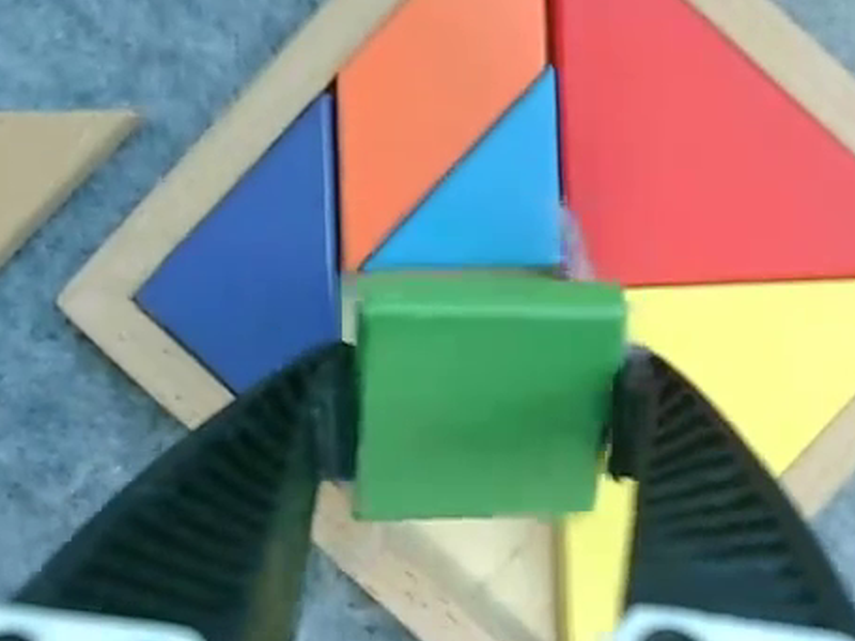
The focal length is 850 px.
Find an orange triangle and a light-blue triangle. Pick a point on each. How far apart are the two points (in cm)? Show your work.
Orange triangle: pixel (438, 81), depth: about 14.2 cm
Light-blue triangle: pixel (485, 211), depth: about 14.2 cm
Offset across the image: about 2.3 cm
Depth offset = 14.2 - 14.2 = 0.0 cm
Distance = sqrt(offset across the image^2 + depth offset^2) = sqrt(2.3^2 + 0.0^2) = 2.3 cm
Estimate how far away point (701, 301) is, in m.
0.14
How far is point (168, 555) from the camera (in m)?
0.09
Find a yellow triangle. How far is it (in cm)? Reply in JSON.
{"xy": [778, 343], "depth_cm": 14.2}
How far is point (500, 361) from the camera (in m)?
0.12
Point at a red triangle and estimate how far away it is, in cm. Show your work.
Pixel: (705, 136)
Opposite edges: (593, 256), (761, 71)
Size in pixels = sqrt((761 - 593)^2 + (256 - 71)^2) = 250 px
Real size: about 4.2 cm
Distance = focal length * real size / size in pixels = 850 * 4.2 / 250 = 14.3 cm
